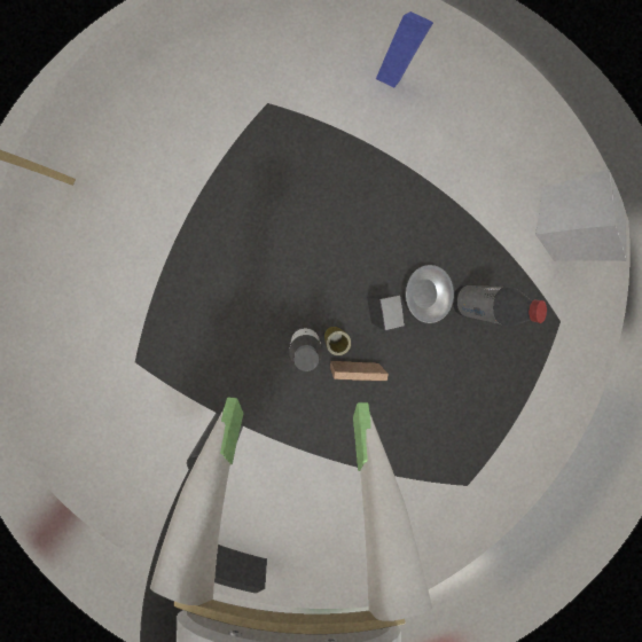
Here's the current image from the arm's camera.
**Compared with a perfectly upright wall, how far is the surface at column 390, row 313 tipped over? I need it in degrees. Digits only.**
90

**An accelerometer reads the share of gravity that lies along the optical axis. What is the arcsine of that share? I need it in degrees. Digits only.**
80

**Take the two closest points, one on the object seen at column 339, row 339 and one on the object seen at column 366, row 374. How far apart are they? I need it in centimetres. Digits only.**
2.6

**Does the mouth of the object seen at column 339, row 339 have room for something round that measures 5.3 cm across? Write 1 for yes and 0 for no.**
0

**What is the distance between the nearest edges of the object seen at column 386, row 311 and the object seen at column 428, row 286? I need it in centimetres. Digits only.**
2.8

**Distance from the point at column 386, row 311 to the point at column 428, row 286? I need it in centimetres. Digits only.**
12.7

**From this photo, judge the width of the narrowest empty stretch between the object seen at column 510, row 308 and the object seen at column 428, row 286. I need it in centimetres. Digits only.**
1.7

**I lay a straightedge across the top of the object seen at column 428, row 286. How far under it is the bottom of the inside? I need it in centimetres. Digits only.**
2.2

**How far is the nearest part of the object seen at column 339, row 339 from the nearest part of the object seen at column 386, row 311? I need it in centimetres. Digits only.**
4.9

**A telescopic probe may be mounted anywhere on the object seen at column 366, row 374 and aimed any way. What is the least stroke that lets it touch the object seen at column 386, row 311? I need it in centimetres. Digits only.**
6.9

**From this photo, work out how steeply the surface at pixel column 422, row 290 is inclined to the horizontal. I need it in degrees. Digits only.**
0

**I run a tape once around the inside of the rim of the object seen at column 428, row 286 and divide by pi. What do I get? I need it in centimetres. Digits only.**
9.5

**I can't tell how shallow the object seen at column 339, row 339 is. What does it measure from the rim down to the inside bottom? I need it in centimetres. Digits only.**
4.7

